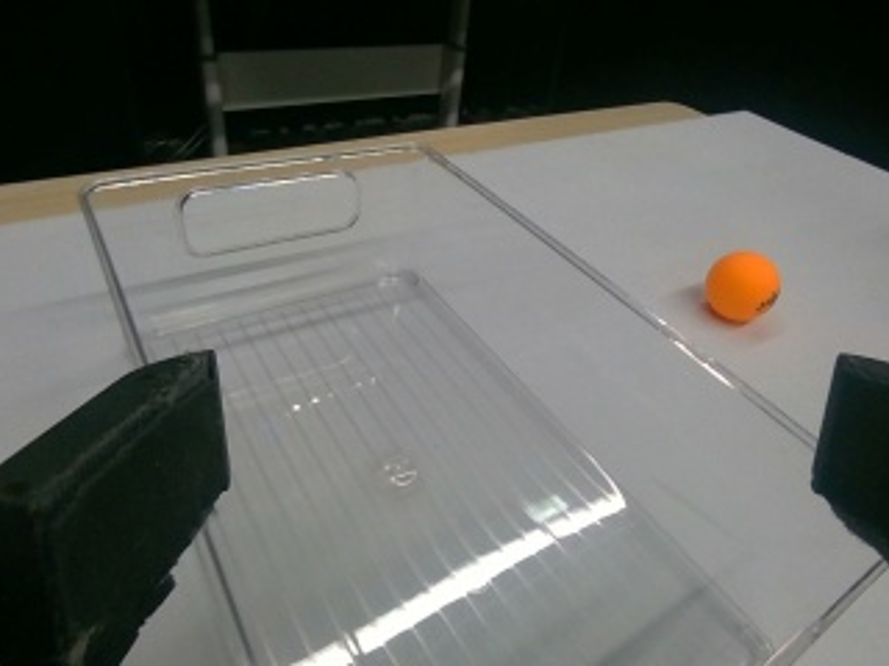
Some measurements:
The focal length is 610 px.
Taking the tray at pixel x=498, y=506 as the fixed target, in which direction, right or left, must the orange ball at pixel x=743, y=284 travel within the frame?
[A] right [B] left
[B] left

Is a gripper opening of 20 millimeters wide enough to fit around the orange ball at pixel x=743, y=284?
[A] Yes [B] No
[B] No

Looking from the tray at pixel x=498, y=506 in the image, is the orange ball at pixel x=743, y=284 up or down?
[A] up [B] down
[A] up

